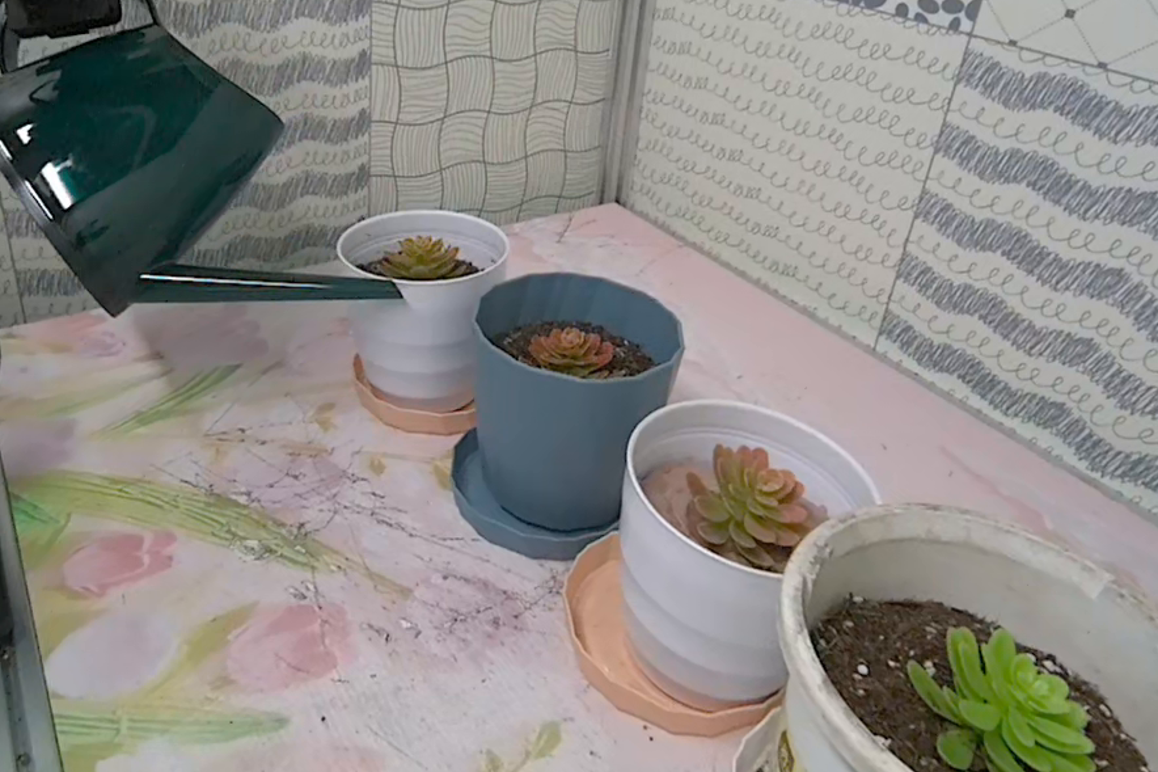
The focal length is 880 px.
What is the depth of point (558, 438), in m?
0.535
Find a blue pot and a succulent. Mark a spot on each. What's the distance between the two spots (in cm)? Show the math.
Blue pot: pixel (554, 422), depth ≈ 52.9 cm
Succulent: pixel (1018, 722), depth ≈ 32.5 cm
Offset in the image plane ≈ 17.7 cm
Depth offset = 52.9 - 32.5 = 20.4 cm
Straight-line distance = sqrt(offset in the image plane^2 + depth offset^2) = sqrt(17.7^2 + 20.4^2) = 27.0 cm
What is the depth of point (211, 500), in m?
0.600
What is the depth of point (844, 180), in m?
0.844
